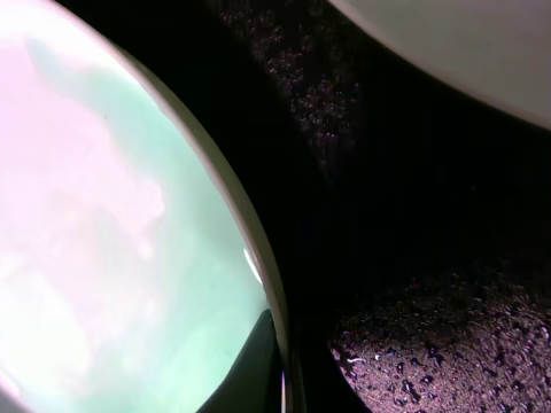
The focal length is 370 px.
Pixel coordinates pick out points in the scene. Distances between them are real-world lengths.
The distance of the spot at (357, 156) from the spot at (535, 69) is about 3.6 cm.
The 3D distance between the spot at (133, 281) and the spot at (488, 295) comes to 9.4 cm.
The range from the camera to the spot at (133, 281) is 11.0 cm.
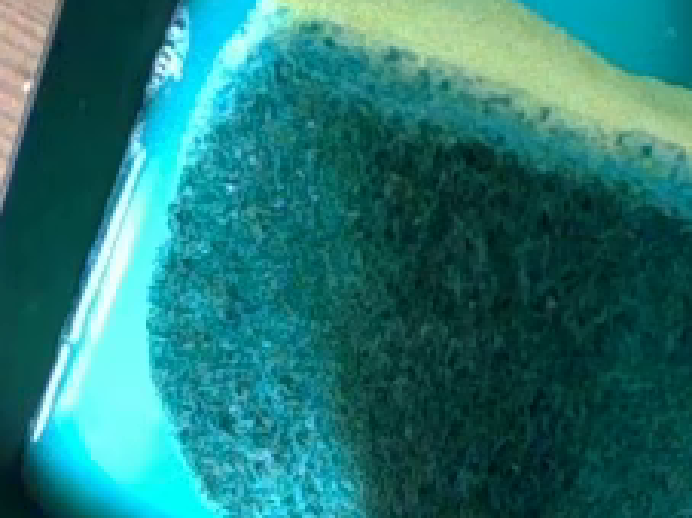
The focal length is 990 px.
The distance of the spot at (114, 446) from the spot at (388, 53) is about 21.9 cm.
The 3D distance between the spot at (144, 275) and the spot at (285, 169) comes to 18.3 cm.
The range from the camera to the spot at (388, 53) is 7.6 cm.
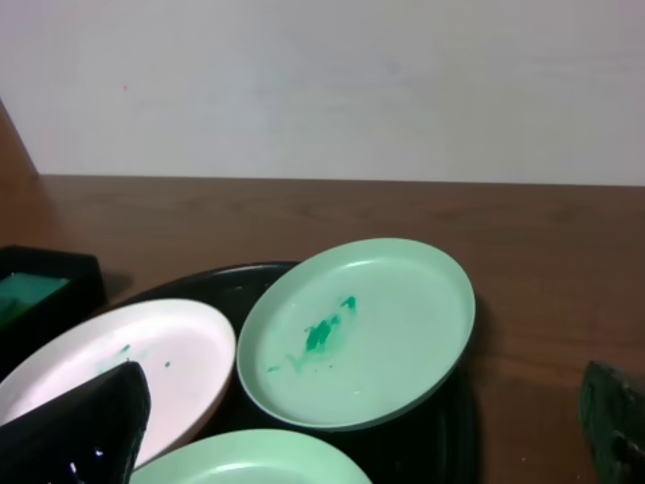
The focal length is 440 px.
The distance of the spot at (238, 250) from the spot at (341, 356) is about 25.5 cm.
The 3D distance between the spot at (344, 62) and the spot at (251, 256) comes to 28.0 cm.
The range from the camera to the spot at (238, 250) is 53.6 cm.
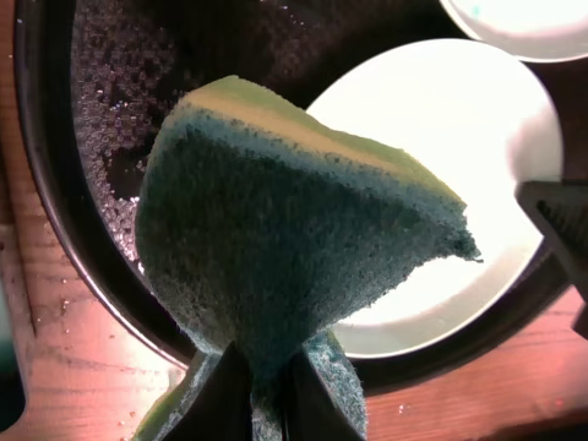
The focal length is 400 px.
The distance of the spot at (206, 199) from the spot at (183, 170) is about 0.7 cm.
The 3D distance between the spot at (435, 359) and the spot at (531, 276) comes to 9.1 cm.
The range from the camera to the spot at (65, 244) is 17.0 cm.
